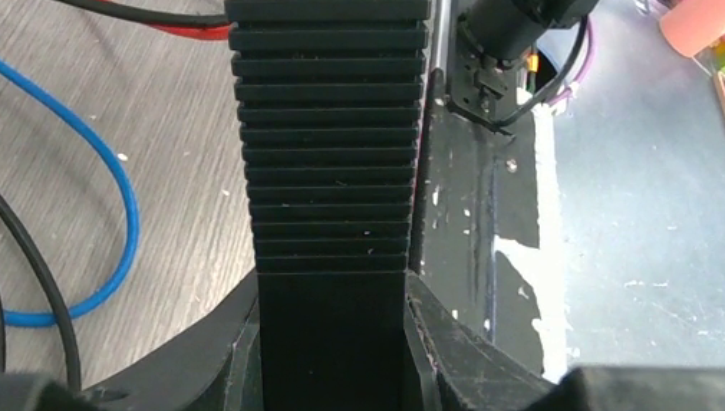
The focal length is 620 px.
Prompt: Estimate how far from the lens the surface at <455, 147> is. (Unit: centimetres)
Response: 49.7 centimetres

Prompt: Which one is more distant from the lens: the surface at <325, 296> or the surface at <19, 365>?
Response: The surface at <19, 365>

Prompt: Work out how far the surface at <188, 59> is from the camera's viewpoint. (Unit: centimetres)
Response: 40.3 centimetres

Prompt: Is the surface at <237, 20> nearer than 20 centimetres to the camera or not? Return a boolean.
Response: True

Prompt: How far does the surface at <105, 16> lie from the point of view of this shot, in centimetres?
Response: 38.5 centimetres

